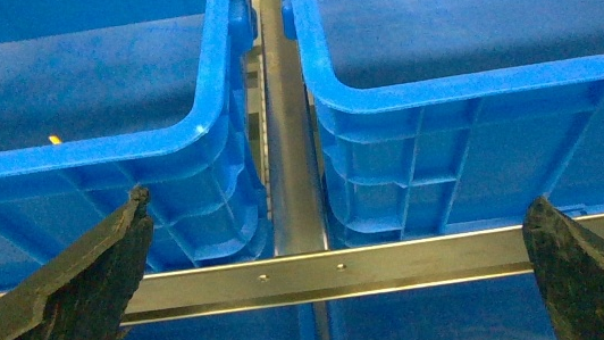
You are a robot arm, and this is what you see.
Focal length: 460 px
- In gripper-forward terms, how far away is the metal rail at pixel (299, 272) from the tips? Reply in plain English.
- To be level with the metal rail at pixel (299, 272), the gripper must still advance 15.1 centimetres.
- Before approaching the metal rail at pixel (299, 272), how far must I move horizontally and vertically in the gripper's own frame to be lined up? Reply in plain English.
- The sideways and vertical offset from the gripper's axis to the metal rail at pixel (299, 272) is 0.7 centimetres left and 19.5 centimetres down.
